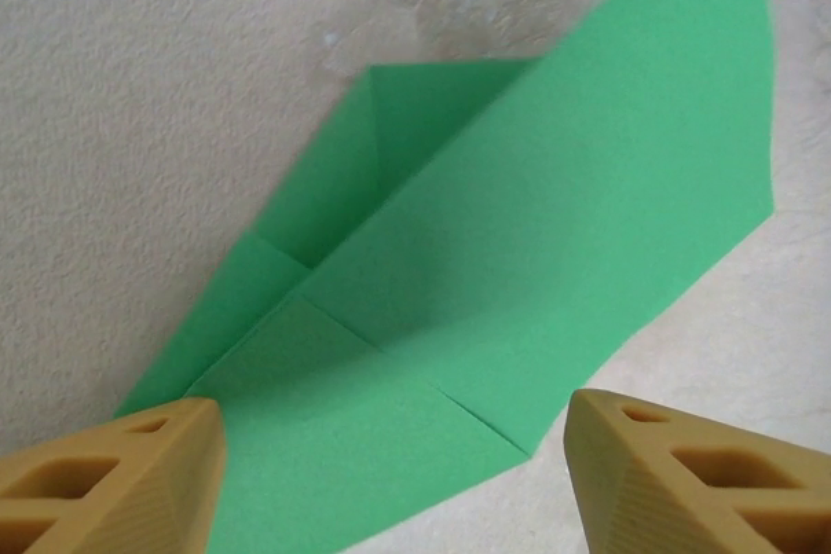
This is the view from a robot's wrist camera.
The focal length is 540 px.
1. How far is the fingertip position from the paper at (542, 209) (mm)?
69 millimeters.
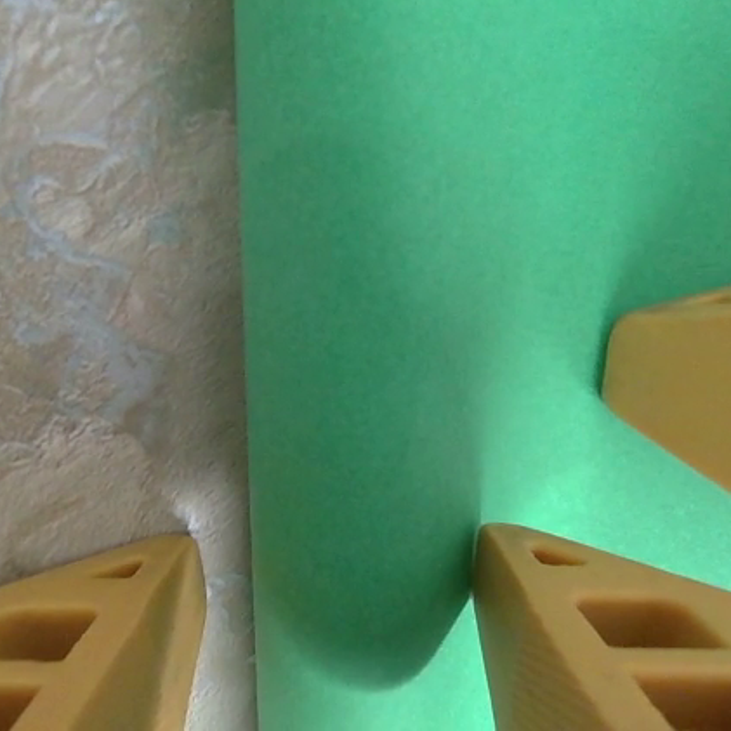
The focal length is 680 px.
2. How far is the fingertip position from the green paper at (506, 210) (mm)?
52 millimeters.
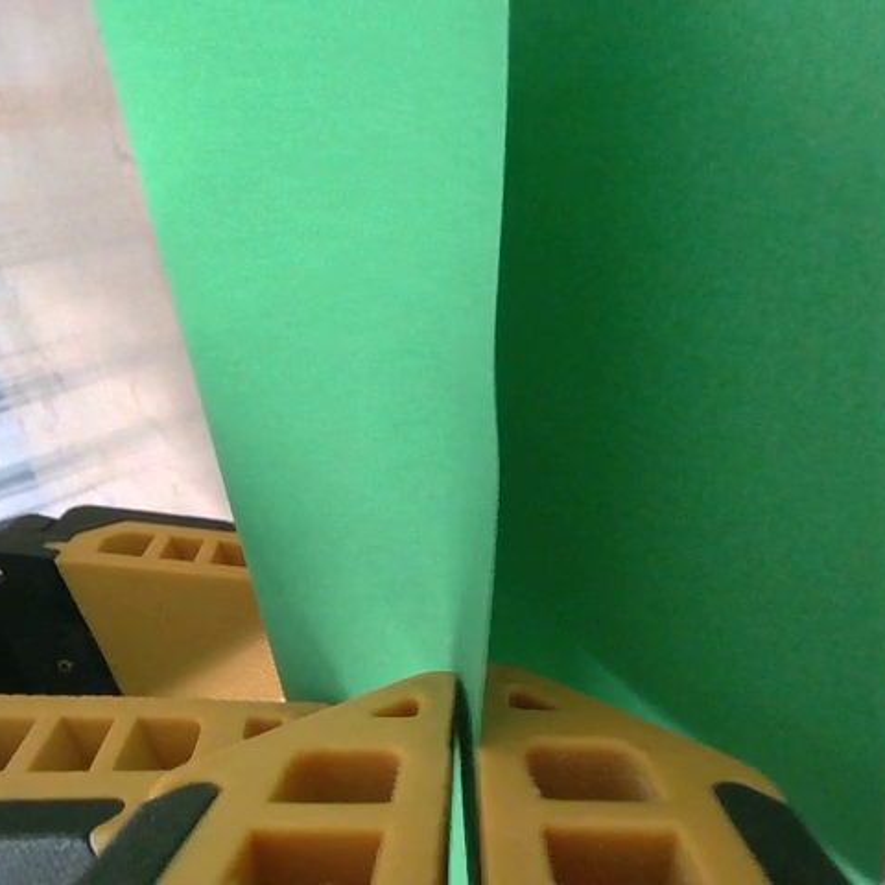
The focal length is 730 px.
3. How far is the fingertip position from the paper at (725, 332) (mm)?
57 millimeters.
